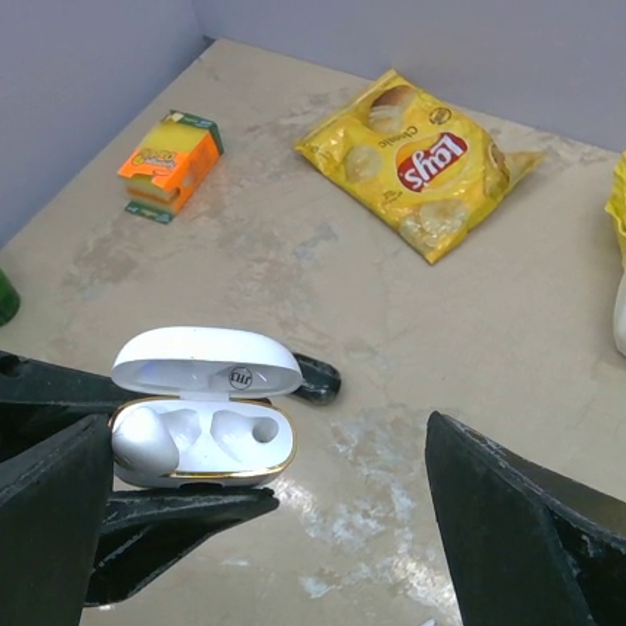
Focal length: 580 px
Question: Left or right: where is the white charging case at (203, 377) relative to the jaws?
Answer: left

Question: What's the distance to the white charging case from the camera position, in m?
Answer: 0.159

